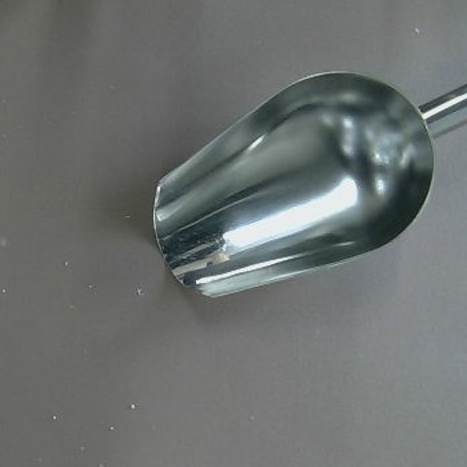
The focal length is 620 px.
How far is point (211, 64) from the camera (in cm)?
36.0
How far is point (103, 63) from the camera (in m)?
0.360
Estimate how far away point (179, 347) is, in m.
0.339
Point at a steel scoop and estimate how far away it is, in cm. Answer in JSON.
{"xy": [300, 183], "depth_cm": 33.2}
